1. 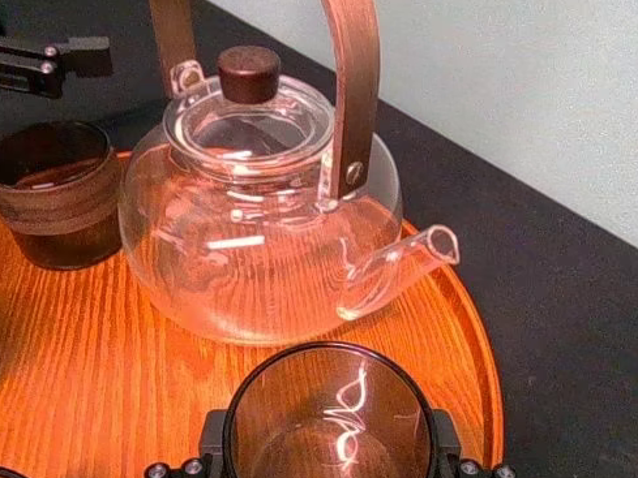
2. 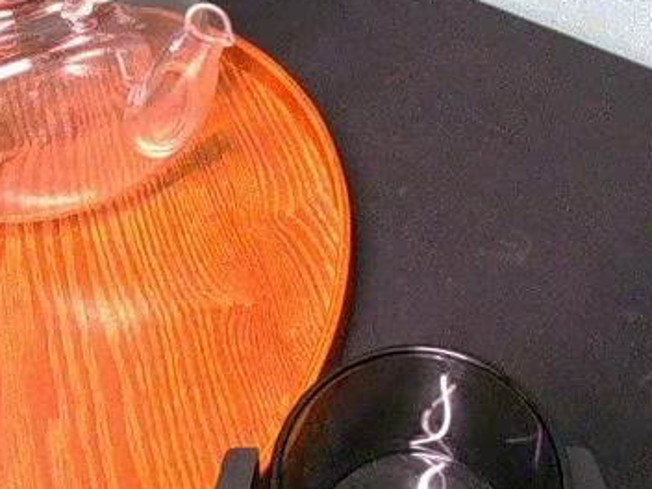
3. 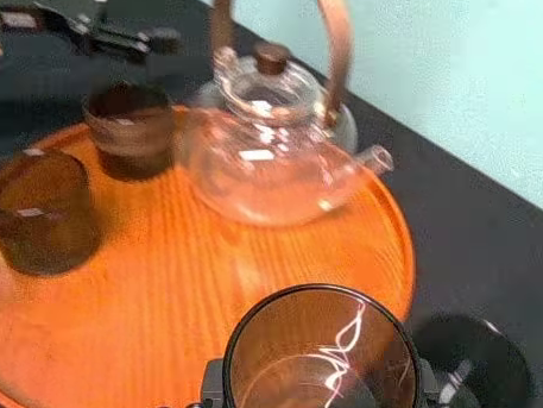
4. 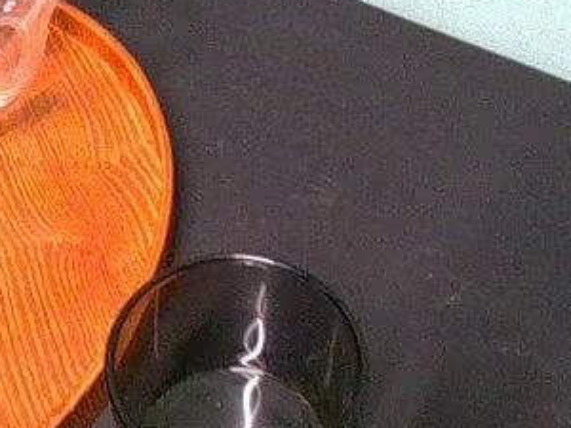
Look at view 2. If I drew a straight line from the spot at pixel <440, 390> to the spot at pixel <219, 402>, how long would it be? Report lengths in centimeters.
Between the spot at pixel <440, 390> and the spot at pixel <219, 402>, the distance is 8.0 cm.
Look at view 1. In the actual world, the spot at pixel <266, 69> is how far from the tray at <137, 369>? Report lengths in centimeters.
The spot at pixel <266, 69> and the tray at <137, 369> are 15.0 cm apart.
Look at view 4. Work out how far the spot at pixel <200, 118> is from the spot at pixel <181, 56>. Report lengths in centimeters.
Measured point to point, the spot at pixel <200, 118> and the spot at pixel <181, 56> are 4.8 cm apart.
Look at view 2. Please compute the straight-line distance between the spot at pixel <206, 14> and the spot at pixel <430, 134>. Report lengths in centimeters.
The Euclidean distance from the spot at pixel <206, 14> to the spot at pixel <430, 134> measures 12.0 cm.
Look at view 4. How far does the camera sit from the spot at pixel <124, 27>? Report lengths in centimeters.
The estimated depth of the spot at pixel <124, 27> from the camera is 37.9 cm.
